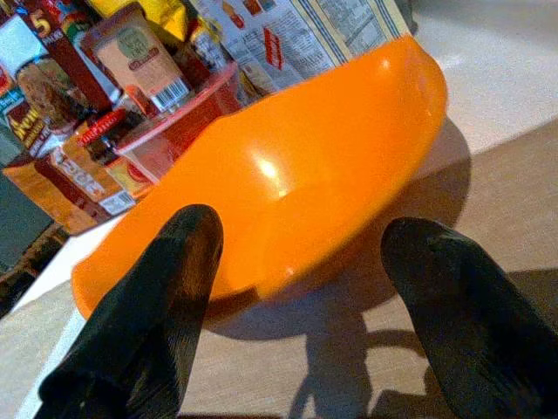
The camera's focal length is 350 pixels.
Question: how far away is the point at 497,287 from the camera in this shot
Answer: About 6 centimeters.

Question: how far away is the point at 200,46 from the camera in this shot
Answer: About 35 centimeters.

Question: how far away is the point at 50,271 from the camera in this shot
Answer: About 45 centimeters.

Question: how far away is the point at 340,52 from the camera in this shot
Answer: About 26 centimeters.

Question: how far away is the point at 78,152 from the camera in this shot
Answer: About 40 centimeters.

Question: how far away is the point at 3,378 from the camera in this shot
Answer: About 28 centimeters.

